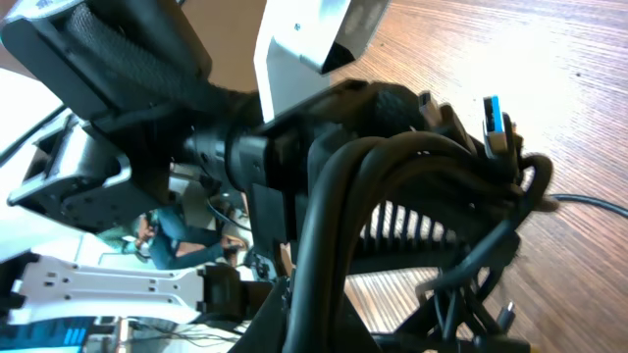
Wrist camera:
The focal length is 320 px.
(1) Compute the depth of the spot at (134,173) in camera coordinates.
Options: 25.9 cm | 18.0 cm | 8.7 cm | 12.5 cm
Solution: 18.0 cm
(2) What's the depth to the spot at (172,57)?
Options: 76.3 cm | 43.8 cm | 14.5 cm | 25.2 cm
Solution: 14.5 cm
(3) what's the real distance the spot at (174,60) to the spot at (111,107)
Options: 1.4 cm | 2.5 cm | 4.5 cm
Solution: 4.5 cm
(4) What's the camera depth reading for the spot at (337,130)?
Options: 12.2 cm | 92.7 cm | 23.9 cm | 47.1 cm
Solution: 12.2 cm
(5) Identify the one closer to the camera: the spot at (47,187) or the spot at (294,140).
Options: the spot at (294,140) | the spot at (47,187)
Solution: the spot at (294,140)
